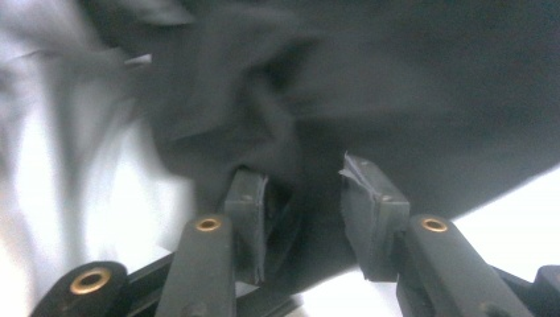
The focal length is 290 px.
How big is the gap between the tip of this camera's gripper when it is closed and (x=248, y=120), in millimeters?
31

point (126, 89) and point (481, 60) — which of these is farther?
point (126, 89)

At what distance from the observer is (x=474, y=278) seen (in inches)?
2.08

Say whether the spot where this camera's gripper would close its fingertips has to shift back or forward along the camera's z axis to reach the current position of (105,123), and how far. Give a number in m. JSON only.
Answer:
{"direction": "forward", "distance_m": 0.067}

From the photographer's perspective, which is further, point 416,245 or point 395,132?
point 395,132

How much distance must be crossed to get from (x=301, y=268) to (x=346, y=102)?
63 mm

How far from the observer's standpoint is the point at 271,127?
0.359 feet

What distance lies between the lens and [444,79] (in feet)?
0.36

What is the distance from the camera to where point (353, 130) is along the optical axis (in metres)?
0.11

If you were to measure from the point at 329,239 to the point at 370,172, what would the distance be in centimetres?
2.9

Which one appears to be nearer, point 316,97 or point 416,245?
point 416,245

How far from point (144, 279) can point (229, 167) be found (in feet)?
0.19

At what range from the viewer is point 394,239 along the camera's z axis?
0.230 feet

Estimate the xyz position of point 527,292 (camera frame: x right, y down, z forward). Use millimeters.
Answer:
(50, 27, 58)

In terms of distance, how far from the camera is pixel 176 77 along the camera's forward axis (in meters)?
0.15

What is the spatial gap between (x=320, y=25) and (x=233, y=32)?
3.7 centimetres

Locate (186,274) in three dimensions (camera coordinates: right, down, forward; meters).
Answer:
(-0.018, 0.022, 0.054)

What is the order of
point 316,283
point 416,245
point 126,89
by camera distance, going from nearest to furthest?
point 416,245 < point 316,283 < point 126,89

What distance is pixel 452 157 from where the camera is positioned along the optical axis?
0.11 meters

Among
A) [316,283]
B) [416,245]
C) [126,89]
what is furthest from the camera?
[126,89]

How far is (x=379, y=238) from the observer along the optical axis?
0.07 m

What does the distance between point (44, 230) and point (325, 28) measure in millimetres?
195

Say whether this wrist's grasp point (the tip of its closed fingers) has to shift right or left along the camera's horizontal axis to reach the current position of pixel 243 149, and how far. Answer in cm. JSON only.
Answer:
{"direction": "left", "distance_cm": 2.3}

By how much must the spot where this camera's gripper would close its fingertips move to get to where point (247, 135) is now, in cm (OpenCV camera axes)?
(-2.2, -1.6, 0.3)

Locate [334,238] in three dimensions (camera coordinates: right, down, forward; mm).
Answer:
(19, 27, 98)

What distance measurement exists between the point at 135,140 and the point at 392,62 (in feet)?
0.49

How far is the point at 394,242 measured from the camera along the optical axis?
0.230ft
